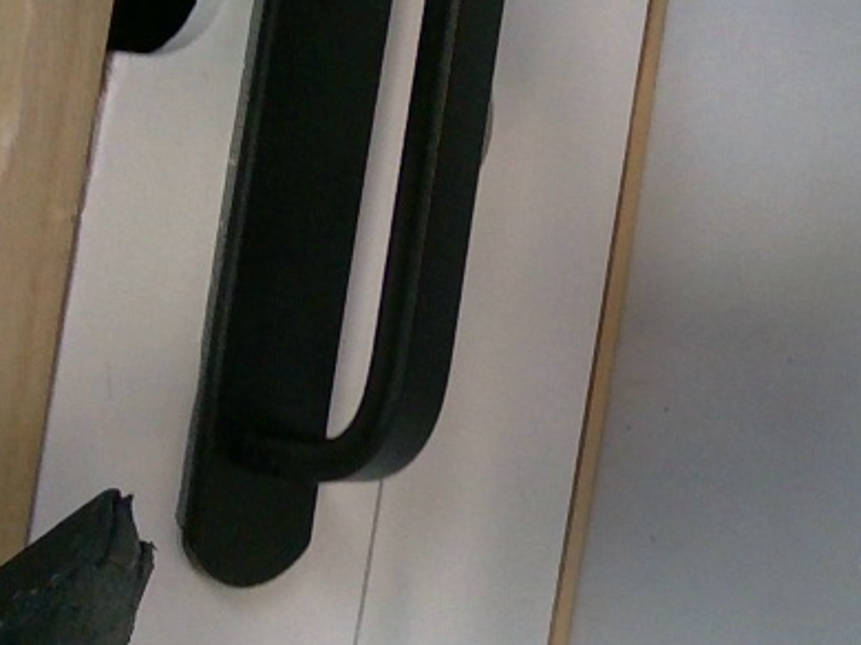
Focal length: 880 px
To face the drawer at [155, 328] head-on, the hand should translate 4.8 cm left and 0.5 cm up.
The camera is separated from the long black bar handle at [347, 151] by 15.3 cm.
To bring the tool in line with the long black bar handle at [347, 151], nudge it left.
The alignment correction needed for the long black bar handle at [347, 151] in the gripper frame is 2.1 cm left and 2.2 cm up.
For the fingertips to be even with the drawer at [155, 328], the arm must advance 3.9 cm.
